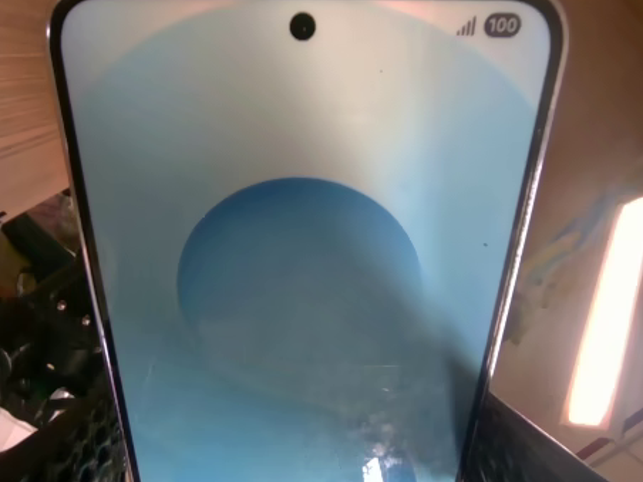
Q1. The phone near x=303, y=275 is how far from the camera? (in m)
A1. 0.08m.

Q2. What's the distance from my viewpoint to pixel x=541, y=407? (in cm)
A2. 229cm.

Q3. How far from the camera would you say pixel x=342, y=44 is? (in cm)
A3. 7cm.

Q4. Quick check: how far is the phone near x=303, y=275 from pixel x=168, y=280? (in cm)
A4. 2cm.

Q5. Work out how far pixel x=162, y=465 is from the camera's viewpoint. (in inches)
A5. 4in.

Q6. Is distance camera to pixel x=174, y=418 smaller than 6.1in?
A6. Yes.

